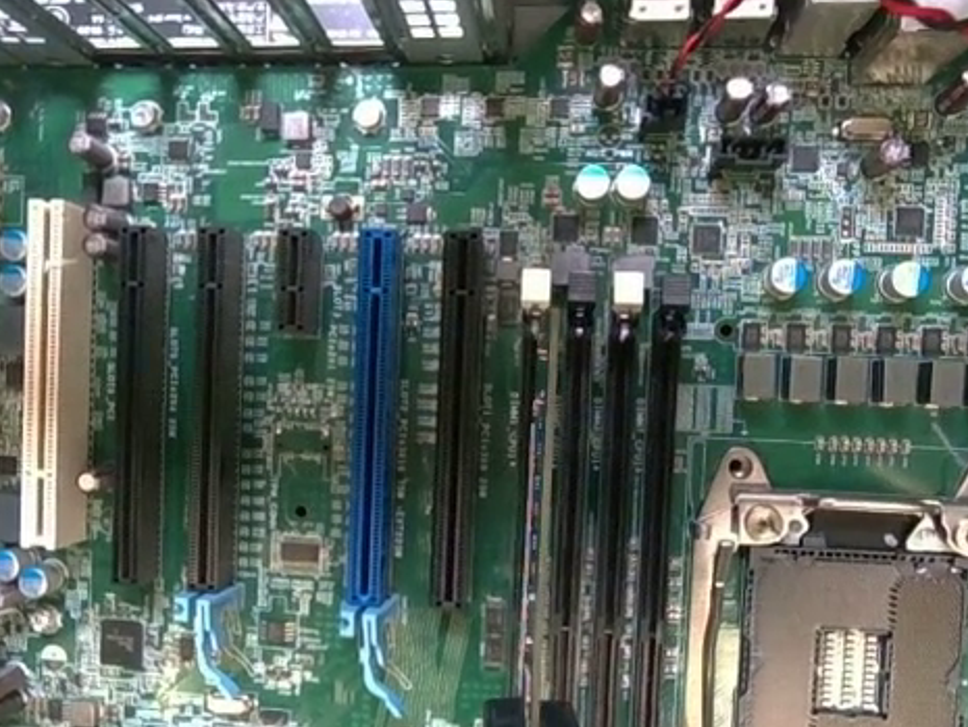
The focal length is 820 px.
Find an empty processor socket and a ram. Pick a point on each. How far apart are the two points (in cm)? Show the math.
Empty processor socket: pixel (852, 669), depth ≈ 19.3 cm
Ram: pixel (533, 530), depth ≈ 20.0 cm
Difference in the image plane ≈ 8.2 cm
Depth difference = 20.0 - 19.3 = 0.7 cm
Straight-line distance = √(difference in the image plane² + depth difference²) = √(8.2² + 0.7²) = 8.2 cm
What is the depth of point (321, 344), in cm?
20.8
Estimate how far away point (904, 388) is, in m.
0.19
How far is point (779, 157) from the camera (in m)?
0.18
